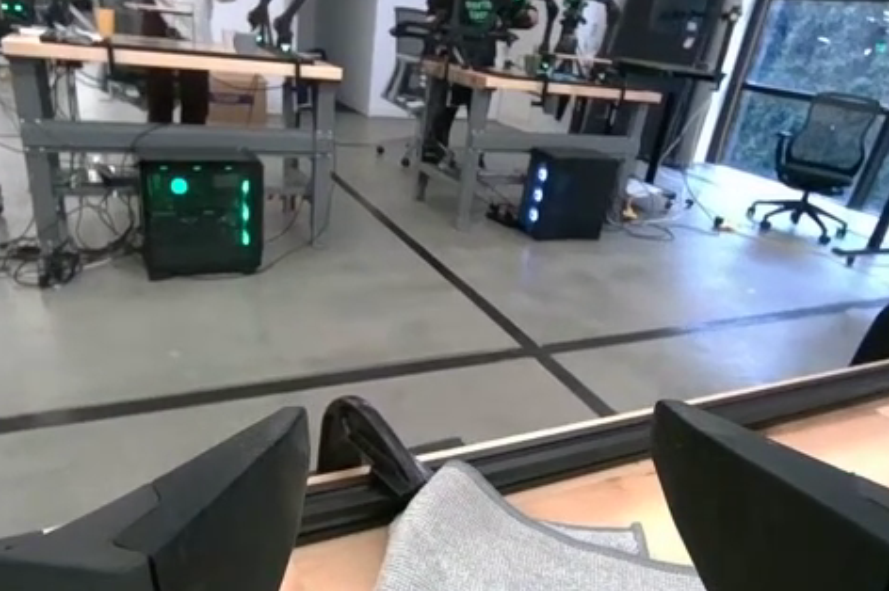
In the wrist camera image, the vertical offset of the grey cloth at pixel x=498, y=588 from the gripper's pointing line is 5.5 inches down.
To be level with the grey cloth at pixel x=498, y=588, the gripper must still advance 4.3 inches.
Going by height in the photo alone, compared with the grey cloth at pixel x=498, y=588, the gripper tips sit higher.
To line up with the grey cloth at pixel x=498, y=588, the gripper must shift right.
